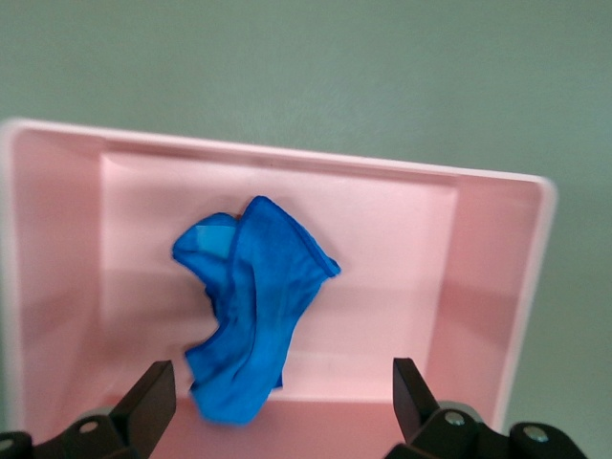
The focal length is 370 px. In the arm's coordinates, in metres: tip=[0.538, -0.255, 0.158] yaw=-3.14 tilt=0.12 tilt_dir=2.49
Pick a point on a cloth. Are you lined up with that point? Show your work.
Cloth: at (253, 306)
Where the gripper would land: (277, 276)
Offset right in the picture: about -0.019 m
Offset up in the picture: about -0.022 m
Picture right, in the arm's axes = (cos(yaw), sin(yaw)) = (cos(-3.14), sin(-3.14)) = (-1.000, -0.002)
Picture up, in the arm's axes = (-sin(yaw), cos(yaw)) = (0.002, -1.000)
Move = offset right * picture right + offset up * picture up = -0.019 * (-1.000, -0.002) + (-0.022) * (0.002, -1.000) = (0.019, 0.022) m
New position = tip + move = (0.538, -0.255) + (0.019, 0.022) = (0.557, -0.233) m
Distance to move = sqrt(0.019^2 + 0.022^2) = 0.029 m
Lined up (within 0.02 m)? 0.029 >= 0.02, so no
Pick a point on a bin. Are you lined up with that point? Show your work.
Bin: at (478, 269)
Where the gripper would land: (277, 276)
Offset right in the picture: about 0.159 m
Offset up in the picture: about 0.004 m
Picture right, in the arm's axes = (cos(yaw), sin(yaw)) = (cos(-3.14), sin(-3.14)) = (-1.000, -0.002)
Picture up, in the arm's axes = (-sin(yaw), cos(yaw)) = (0.002, -1.000)
Move = offset right * picture right + offset up * picture up = 0.159 * (-1.000, -0.002) + 0.004 * (0.002, -1.000) = (-0.159, -0.004) m
New position = tip + move = (0.538, -0.255) + (-0.159, -0.004) = (0.379, -0.259) m
Distance to move = sqrt((-0.159)^2 + (-0.004)^2) = 0.159 m
Lined up (within 0.02 m)? 0.159 >= 0.02, so no
